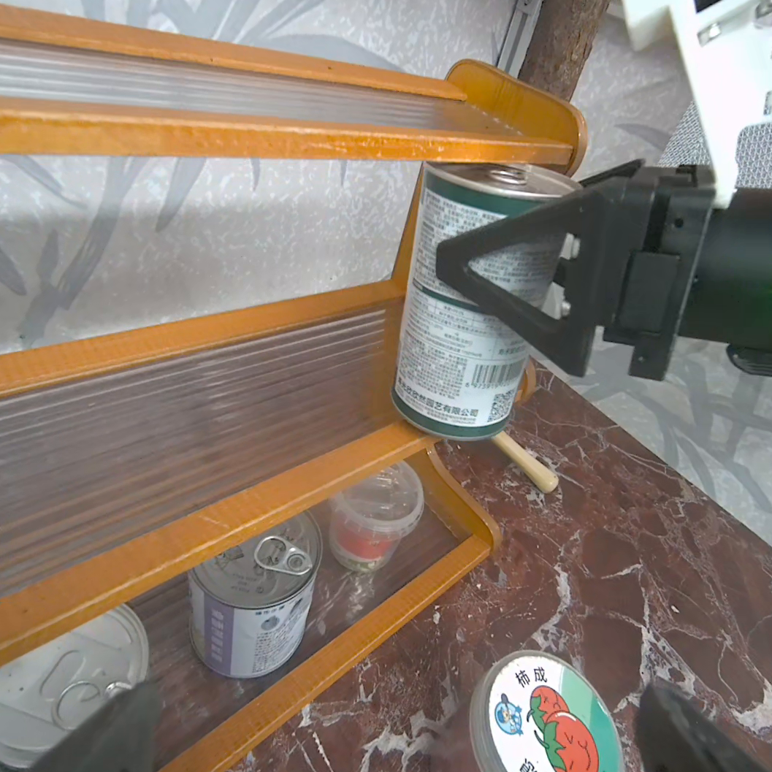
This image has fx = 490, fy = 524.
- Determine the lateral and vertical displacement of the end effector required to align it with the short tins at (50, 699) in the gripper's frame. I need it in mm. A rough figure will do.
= 157 left and 114 down
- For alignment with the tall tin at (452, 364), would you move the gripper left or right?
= right
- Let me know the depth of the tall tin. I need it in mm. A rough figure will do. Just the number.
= 249
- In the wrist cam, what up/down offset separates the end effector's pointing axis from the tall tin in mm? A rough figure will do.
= 6 up
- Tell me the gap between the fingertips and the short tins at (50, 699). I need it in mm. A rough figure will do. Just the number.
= 213
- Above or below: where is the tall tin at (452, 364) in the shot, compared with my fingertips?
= above
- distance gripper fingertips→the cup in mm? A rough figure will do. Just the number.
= 238
